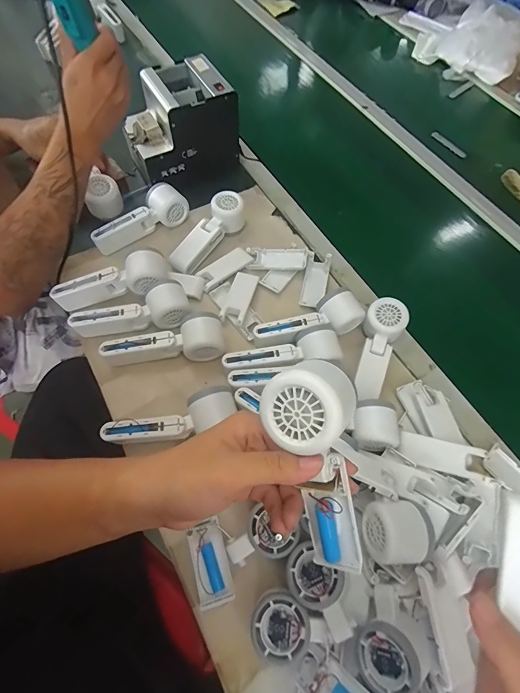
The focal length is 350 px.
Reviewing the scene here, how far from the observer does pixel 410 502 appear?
0.376 m

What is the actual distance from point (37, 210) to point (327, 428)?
48.0 cm

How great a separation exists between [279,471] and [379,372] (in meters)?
0.316

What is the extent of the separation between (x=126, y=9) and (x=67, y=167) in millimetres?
840

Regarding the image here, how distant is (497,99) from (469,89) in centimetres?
7.4

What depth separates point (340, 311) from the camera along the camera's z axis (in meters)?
0.511

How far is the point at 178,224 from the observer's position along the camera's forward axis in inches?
24.98

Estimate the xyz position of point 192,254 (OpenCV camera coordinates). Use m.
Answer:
(-0.111, -0.152, 0.574)

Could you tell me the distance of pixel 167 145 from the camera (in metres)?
0.608

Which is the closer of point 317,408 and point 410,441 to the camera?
point 317,408

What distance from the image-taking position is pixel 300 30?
4.070ft

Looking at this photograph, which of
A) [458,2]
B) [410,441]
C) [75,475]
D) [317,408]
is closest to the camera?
[317,408]

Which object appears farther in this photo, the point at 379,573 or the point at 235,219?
the point at 235,219

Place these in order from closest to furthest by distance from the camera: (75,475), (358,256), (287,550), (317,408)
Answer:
1. (317,408)
2. (75,475)
3. (287,550)
4. (358,256)

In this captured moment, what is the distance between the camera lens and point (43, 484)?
0.270 meters

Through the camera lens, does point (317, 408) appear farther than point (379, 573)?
No

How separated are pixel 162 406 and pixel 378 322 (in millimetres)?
326

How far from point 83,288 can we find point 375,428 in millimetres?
454

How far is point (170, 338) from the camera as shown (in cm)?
48.3

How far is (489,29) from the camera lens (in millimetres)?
902

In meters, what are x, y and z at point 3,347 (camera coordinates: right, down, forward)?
(-0.486, 0.002, 0.664)

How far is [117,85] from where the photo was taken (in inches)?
19.20

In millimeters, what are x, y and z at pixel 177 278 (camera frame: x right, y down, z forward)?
(-130, -108, 554)
